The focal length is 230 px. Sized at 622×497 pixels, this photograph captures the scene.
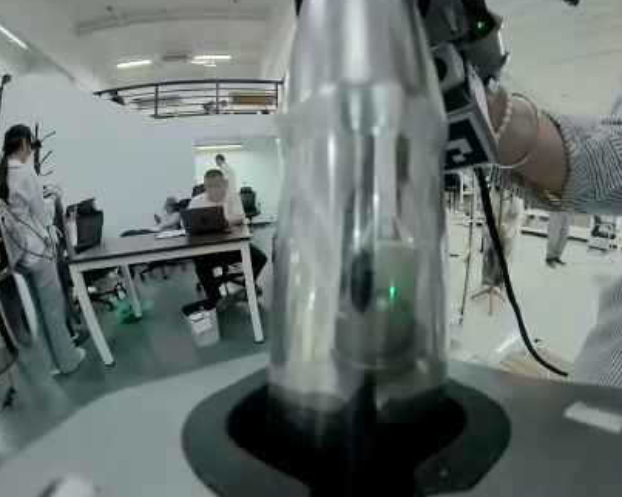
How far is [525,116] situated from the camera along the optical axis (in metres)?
0.148

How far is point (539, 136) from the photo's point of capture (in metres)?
0.151

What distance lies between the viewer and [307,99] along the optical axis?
50mm

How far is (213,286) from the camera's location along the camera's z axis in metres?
1.939

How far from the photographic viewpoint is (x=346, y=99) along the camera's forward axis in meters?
0.047

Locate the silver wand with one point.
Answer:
(357, 199)

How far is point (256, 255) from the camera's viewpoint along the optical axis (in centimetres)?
197.0

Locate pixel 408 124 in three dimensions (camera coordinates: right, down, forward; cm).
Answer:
(2.3, -3.0, 4.8)

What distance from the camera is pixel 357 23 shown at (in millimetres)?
44

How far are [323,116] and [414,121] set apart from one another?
2.2 centimetres

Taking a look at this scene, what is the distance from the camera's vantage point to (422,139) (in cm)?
5.0

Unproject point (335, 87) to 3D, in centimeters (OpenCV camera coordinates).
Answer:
(0.5, -3.7, 4.7)
